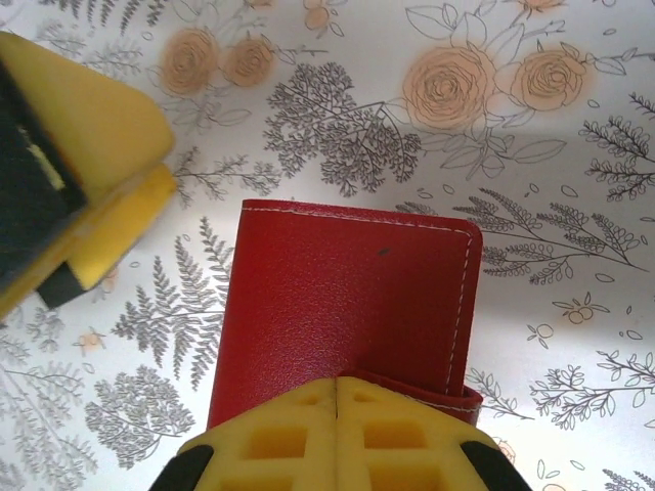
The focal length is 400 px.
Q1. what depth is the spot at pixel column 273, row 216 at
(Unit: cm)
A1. 11.6 cm

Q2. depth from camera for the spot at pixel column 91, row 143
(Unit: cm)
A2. 7.5 cm

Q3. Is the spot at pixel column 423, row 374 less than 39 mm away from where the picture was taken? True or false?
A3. false

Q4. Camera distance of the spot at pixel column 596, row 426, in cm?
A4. 15.4 cm

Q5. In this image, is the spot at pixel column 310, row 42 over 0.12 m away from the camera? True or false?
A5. true

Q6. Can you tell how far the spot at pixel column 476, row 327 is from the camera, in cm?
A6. 17.0 cm

